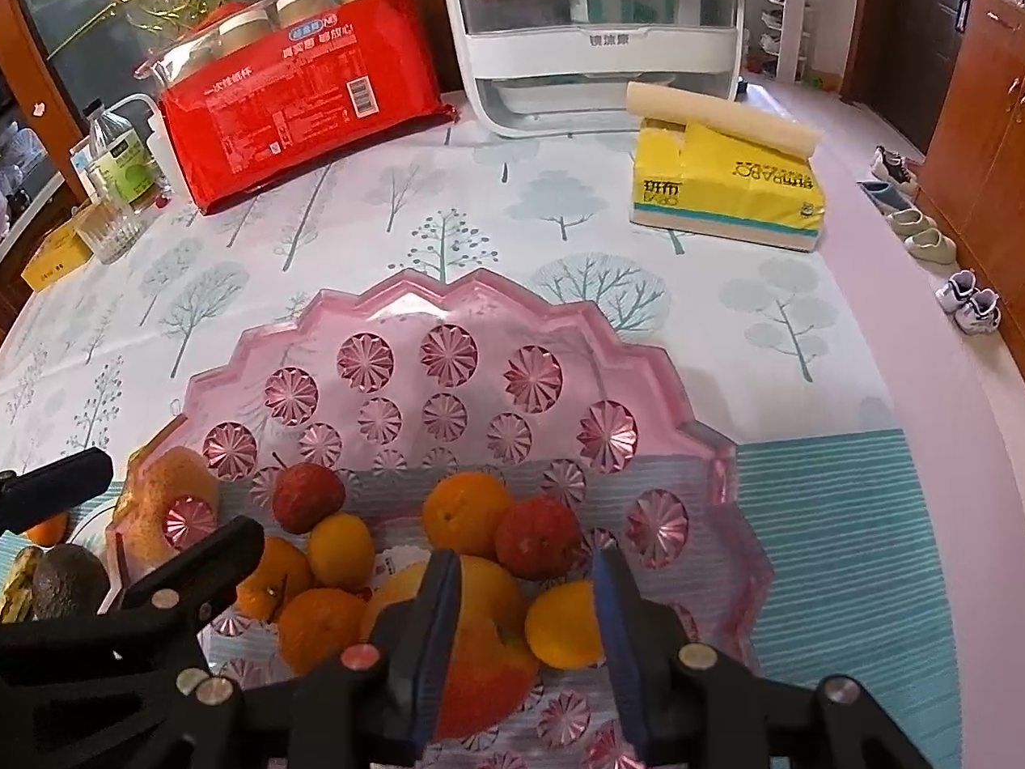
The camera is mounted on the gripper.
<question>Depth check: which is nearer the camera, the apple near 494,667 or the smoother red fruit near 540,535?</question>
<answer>The apple.</answer>
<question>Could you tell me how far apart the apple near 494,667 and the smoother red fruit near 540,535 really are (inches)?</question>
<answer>Roughly 2.0 inches.</answer>
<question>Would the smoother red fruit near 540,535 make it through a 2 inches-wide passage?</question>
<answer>Yep.</answer>
